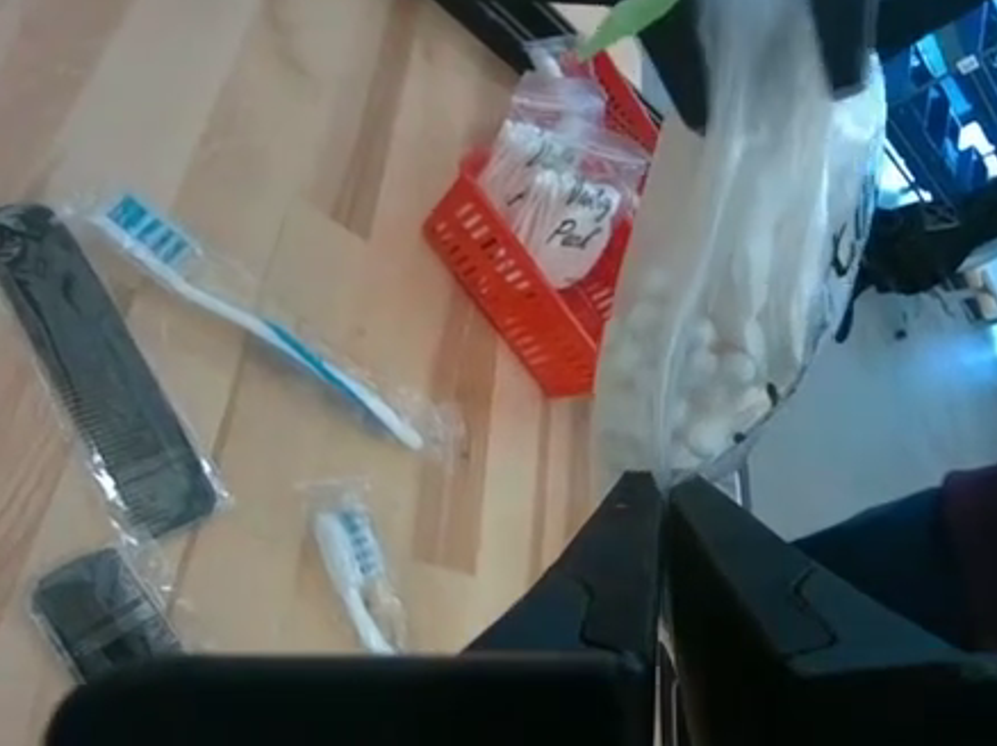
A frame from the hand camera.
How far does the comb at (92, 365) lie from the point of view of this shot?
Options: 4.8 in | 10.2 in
10.2 in
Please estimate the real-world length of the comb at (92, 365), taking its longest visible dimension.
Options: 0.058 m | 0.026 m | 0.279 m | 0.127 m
0.127 m
